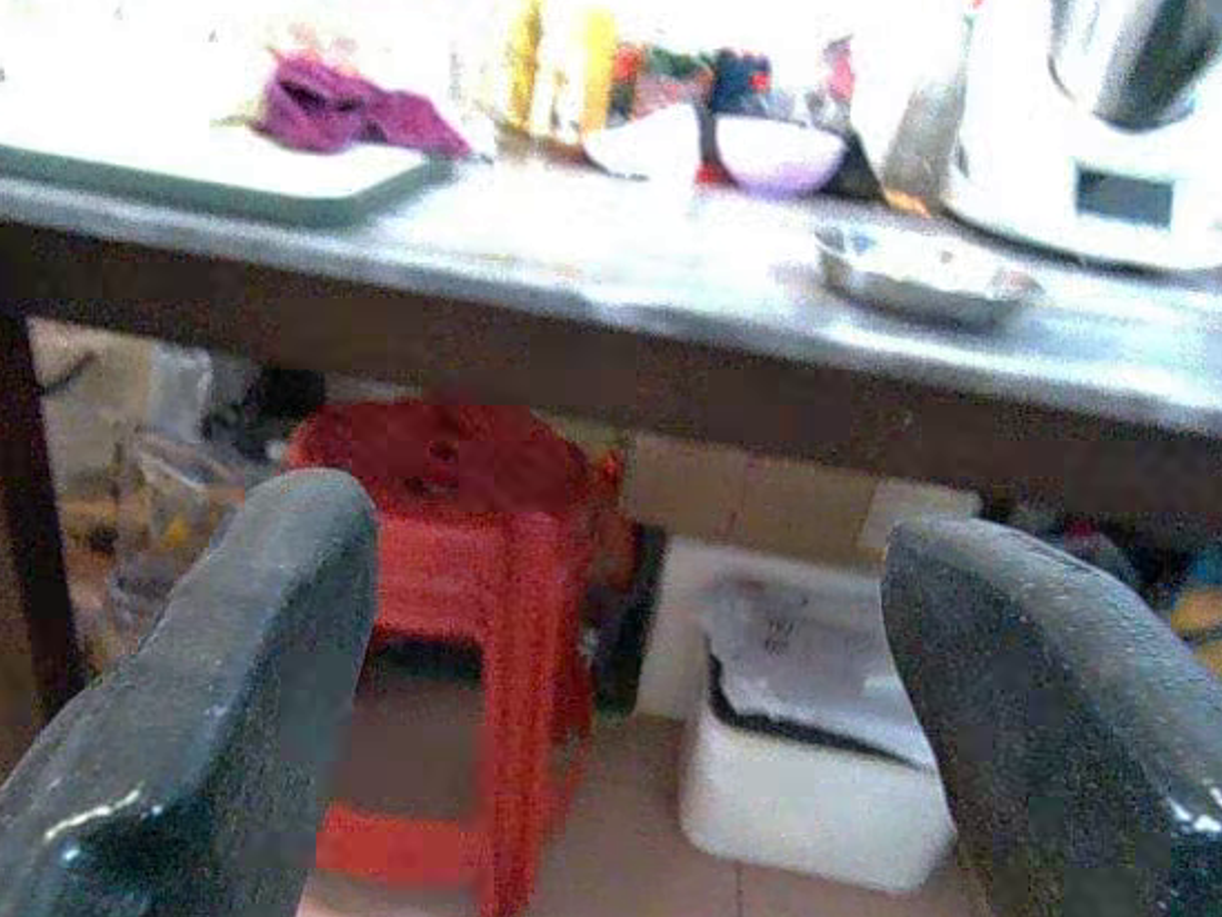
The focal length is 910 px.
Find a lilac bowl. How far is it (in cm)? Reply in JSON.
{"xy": [775, 159], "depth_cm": 94.3}
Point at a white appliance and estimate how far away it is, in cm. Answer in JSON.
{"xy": [1116, 132], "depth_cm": 87.6}
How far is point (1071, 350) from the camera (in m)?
0.58
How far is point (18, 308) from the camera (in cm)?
62.0
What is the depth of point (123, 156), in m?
0.58
